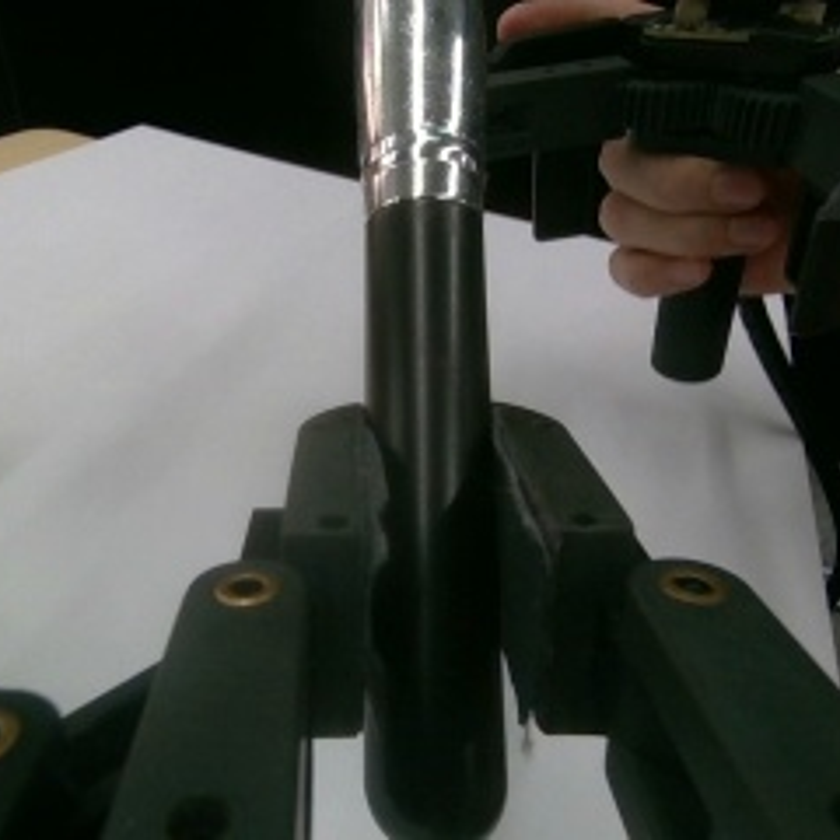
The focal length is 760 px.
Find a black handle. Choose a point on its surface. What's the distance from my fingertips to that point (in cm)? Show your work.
Where the fingertips would meet: pixel (419, 470), depth ~ 11.4 cm
Black handle: pixel (694, 313), depth ~ 25.7 cm
Ahead = object depth - fingertip depth = 25.7 - 11.4 = 14.3 cm
Right of the fingertips ~ 10.6 cm
Down from the fingertips ~ -4.4 cm
Straight-line distance = sqrt(ahead**2 + right**2 + down**2) = sqrt(14.3**2 + 10.6**2 + (-4.4)**2) = 18.3 cm
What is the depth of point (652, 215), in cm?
22.9
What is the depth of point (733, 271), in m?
0.248
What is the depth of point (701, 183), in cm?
21.1
